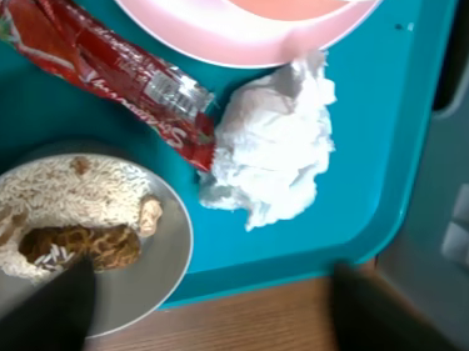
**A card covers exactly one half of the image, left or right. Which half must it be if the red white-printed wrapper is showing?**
Right

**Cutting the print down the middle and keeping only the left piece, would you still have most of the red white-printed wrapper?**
Yes

